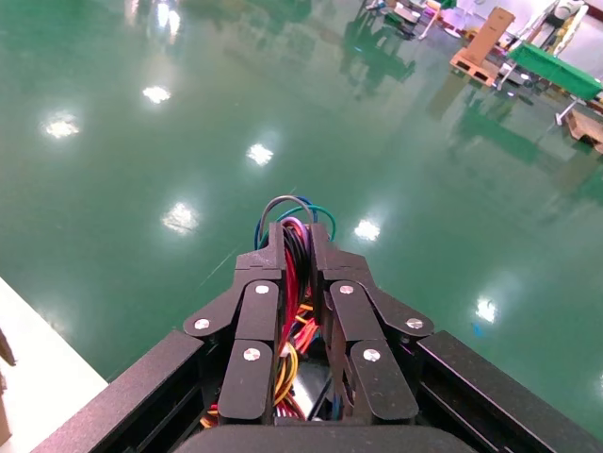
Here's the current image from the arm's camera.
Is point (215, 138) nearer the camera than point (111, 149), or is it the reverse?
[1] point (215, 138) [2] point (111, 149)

[2]

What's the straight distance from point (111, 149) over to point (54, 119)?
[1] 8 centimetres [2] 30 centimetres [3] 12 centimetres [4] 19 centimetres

[2]

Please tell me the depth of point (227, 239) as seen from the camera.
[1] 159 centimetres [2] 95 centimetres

[1]

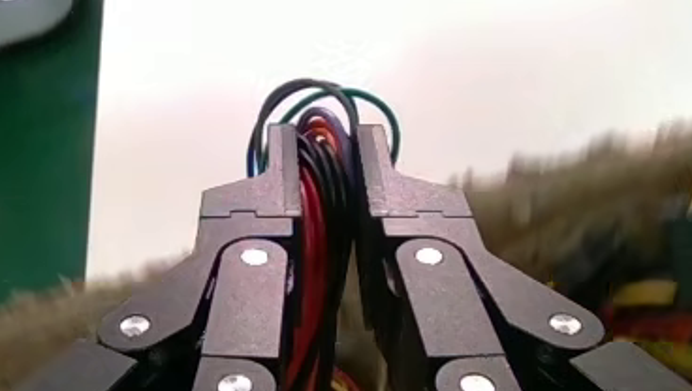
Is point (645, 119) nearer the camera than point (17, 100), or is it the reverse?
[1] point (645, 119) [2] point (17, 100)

[1]

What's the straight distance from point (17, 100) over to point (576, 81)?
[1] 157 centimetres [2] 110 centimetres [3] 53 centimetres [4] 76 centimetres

[1]

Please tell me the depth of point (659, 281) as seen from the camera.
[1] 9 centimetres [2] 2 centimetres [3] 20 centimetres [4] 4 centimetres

[3]

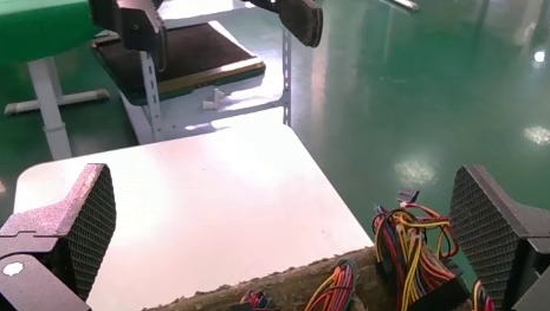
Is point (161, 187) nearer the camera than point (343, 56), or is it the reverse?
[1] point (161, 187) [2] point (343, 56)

[1]

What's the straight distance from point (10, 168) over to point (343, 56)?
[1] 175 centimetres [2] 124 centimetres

[1]

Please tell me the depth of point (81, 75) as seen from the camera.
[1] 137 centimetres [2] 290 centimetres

[2]

